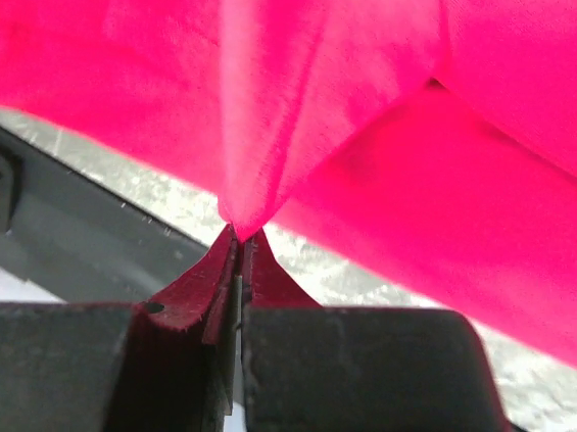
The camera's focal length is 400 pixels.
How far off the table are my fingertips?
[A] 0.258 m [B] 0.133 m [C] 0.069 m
[C] 0.069 m
